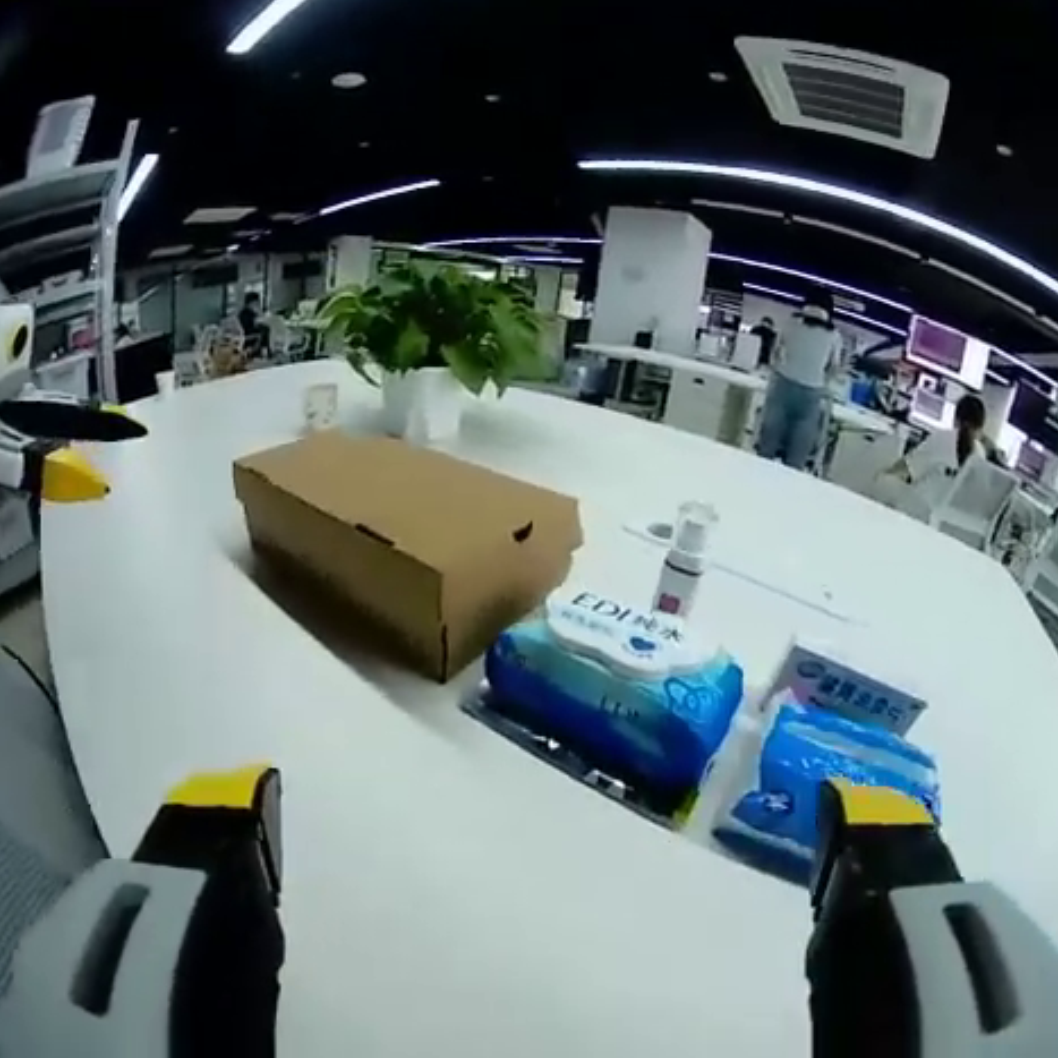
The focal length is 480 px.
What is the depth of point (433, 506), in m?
0.334
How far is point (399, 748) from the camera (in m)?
0.256
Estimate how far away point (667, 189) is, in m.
3.949
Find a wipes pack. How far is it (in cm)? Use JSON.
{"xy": [599, 673], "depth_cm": 25.2}
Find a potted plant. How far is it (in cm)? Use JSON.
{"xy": [427, 334], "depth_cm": 64.4}
